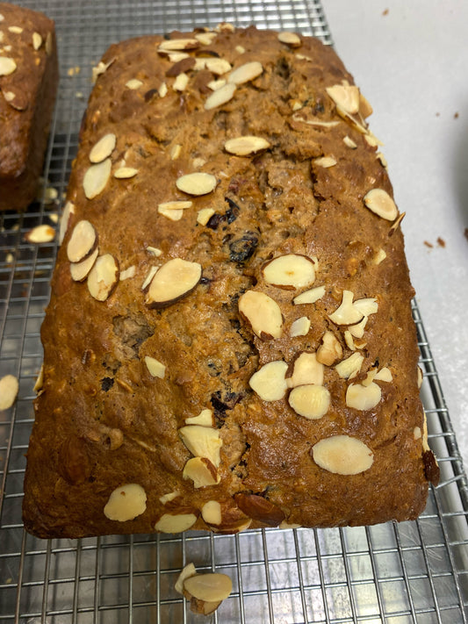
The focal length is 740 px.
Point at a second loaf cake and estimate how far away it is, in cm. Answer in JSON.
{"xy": [227, 302], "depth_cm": 25.1}
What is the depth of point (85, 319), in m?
0.257
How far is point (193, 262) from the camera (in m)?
0.254
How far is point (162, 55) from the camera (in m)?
0.317
